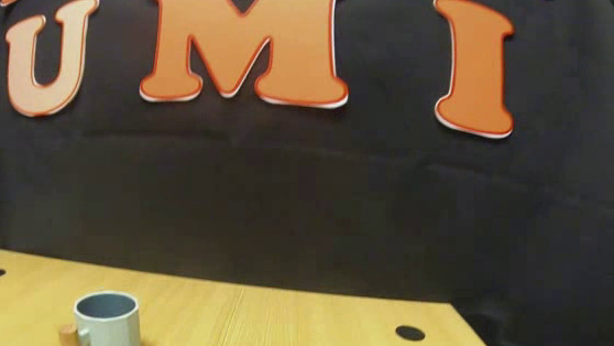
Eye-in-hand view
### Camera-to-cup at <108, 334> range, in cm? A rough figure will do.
Maybe 28 centimetres.

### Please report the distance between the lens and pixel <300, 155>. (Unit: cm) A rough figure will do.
I'd say 60 centimetres.

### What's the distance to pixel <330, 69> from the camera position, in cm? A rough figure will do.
Roughly 57 centimetres from the viewpoint.

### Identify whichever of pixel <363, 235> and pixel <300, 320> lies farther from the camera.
It's pixel <363, 235>.

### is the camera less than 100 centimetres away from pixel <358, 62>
yes

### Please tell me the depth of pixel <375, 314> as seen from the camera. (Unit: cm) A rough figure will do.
It's about 57 centimetres away.

